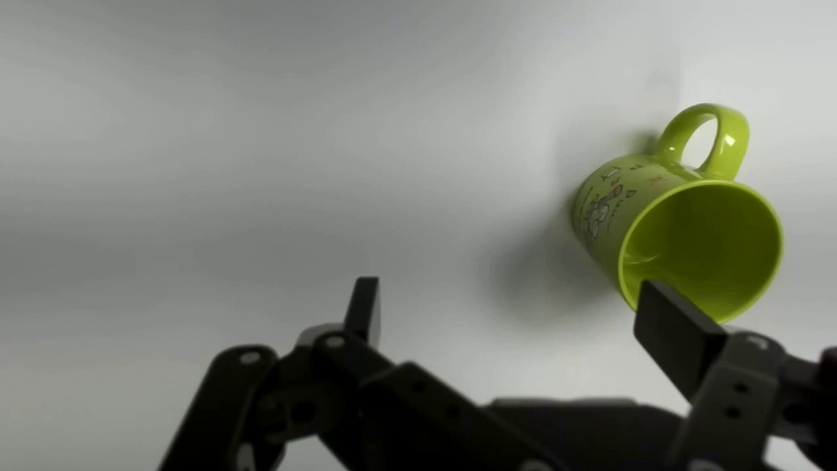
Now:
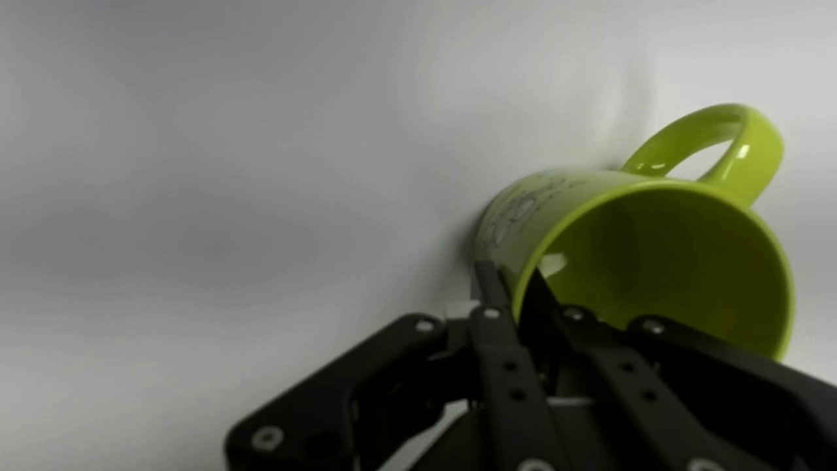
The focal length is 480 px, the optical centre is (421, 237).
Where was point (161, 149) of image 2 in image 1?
[339, 238]
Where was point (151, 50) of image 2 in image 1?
[347, 185]
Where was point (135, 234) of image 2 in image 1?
[310, 283]
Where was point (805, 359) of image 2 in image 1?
hidden
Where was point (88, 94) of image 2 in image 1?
[305, 202]
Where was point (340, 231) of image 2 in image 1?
[434, 302]
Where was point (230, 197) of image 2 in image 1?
[372, 271]
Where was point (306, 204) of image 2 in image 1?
[417, 282]
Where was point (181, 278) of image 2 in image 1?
[331, 312]
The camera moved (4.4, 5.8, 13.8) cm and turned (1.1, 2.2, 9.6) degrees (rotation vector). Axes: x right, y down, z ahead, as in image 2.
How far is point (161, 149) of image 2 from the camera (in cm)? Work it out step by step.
In image 1: (339, 238)
Lens distortion: small
Without the rotation = (339, 238) rotated by (-1.1, -2.2, -9.6) degrees = (322, 263)
Parallax in x = 322 - 161 = 161 px
Pixels from centre = 322 - 421 = -99 px
Depth = (focal length * move right - pixels from centre * move ahead) / parallax = (480 * 4.4 - (-99) * 13.8) / 161 = (2112 - (-1366.2)) / 161 = 3478.2 / 161 = 21.6 cm
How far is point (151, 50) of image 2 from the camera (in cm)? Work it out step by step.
In image 1: (347, 185)
Lens distortion: small
Without the rotation = (347, 185) rotated by (-1.1, -2.2, -9.6) degrees = (321, 209)
Parallax in x = 321 - 151 = 170 px
Pixels from centre = 321 - 421 = -100 px
Depth = (focal length * move right - pixels from centre * move ahead) / parallax = (480 * 4.4 - (-100) * 13.8) / 170 = (2112 - (-1380)) / 170 = 3492 / 170 = 20.5 cm
